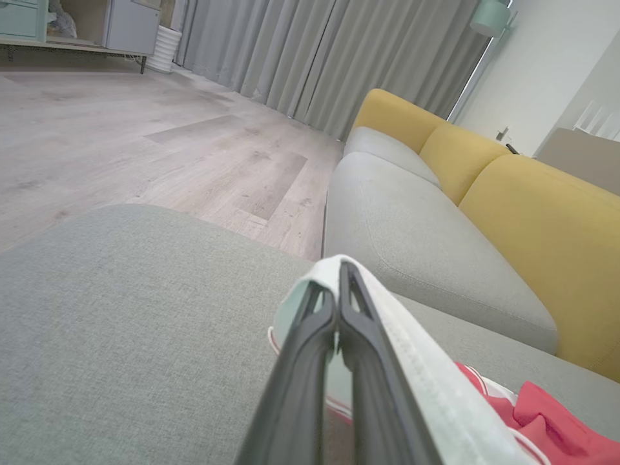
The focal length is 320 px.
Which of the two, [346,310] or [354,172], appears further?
[354,172]

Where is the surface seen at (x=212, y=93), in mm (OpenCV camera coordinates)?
(-900, -1290, 3046)

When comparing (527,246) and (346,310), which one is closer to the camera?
(346,310)

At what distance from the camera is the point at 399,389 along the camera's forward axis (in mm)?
60

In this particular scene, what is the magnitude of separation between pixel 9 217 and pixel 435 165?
2200 mm

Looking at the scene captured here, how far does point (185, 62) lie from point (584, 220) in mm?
3880

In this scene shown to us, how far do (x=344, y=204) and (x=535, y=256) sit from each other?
64.6cm

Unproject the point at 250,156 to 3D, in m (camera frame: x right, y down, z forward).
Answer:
(-0.353, -0.452, 1.931)

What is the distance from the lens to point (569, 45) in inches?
69.07

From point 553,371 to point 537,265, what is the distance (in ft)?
1.95

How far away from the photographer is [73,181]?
1.06 meters

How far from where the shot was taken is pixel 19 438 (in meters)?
0.18

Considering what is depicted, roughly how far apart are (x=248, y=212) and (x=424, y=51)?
2953mm

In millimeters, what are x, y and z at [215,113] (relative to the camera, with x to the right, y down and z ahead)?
(-713, -902, 2476)

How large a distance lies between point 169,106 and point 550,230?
2.25 m

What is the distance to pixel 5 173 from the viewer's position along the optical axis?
3.167 ft

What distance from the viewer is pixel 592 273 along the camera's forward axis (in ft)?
2.44

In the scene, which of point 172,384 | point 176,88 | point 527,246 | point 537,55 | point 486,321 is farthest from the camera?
point 176,88

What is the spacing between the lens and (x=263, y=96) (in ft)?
11.77

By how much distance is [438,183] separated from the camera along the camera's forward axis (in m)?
1.83

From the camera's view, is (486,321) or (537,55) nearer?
(486,321)

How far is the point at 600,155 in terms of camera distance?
4.061ft

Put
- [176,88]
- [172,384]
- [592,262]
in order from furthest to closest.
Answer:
[176,88] → [592,262] → [172,384]
